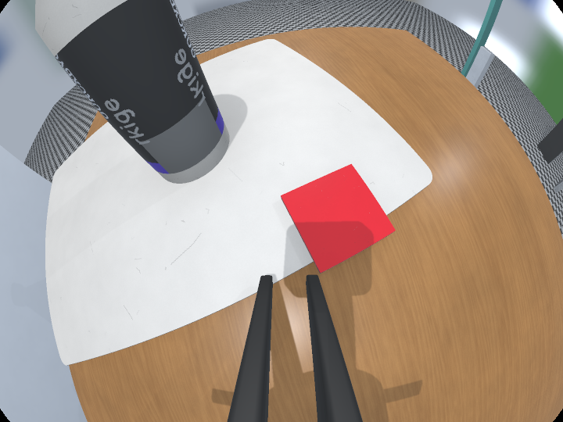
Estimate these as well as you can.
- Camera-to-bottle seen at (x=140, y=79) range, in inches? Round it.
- about 3 inches
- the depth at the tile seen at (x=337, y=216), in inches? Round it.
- about 5 inches
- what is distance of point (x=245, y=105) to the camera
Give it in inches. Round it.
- about 7 inches
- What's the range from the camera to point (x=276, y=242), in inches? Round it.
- about 5 inches
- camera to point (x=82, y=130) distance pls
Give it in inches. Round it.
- about 60 inches
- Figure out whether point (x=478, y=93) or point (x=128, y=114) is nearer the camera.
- point (x=128, y=114)
